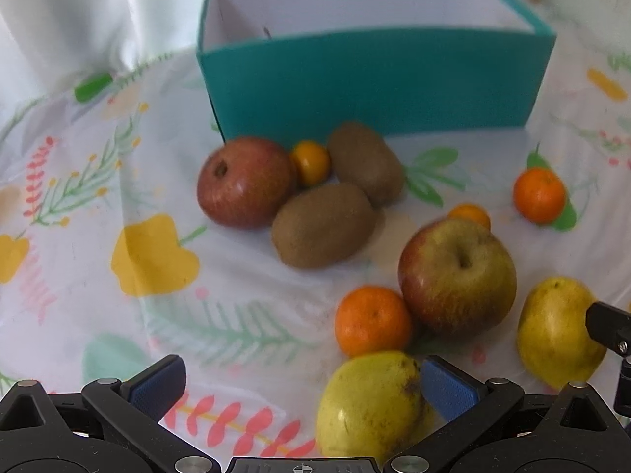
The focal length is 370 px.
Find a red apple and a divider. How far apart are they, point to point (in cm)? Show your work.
Red apple: pixel (244, 182), depth ≈ 22.1 cm
Divider: pixel (229, 13), depth ≈ 33.7 cm
Offset across the image ≈ 24.3 cm
Depth offset = 33.7 − 22.1 = 11.6 cm
Distance = √(offset across the image² + depth offset²) = √(24.3² + 11.6²) = 26.9 cm
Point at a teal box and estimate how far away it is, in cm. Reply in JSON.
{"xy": [374, 79], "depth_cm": 23.4}
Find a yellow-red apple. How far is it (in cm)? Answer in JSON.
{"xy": [458, 275], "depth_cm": 17.3}
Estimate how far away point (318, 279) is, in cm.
23.9
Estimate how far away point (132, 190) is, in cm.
29.4
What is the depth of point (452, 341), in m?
0.209
